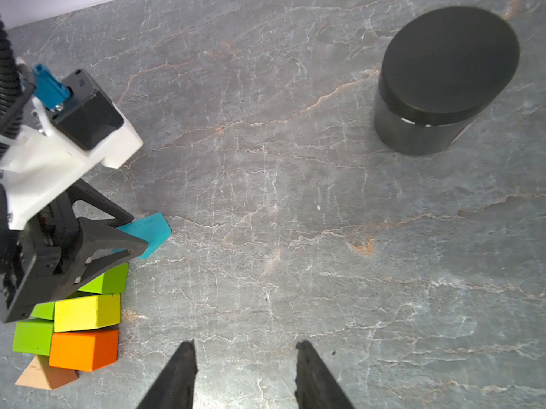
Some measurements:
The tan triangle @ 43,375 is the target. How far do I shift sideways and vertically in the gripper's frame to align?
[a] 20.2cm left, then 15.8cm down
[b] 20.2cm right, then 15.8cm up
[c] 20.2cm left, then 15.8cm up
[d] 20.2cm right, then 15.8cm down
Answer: a
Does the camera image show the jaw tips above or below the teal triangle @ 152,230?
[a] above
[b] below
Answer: b
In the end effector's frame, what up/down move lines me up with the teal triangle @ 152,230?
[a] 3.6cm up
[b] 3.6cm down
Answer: b
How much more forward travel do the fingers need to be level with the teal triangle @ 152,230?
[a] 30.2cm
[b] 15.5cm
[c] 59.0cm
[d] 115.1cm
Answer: b
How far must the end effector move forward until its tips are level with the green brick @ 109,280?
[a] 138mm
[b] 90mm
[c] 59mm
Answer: a
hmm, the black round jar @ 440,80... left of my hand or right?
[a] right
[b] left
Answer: a
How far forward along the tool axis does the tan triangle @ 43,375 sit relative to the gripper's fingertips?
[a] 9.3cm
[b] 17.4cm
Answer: a
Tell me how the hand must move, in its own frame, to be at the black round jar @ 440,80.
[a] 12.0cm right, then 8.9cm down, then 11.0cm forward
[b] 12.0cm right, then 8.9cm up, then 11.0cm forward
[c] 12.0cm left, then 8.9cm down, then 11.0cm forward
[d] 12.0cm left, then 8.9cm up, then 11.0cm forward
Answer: b
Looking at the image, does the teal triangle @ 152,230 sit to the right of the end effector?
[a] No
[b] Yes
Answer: a
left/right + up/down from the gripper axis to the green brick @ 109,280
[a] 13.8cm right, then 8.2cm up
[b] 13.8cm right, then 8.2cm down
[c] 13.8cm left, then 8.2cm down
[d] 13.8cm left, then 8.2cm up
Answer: c
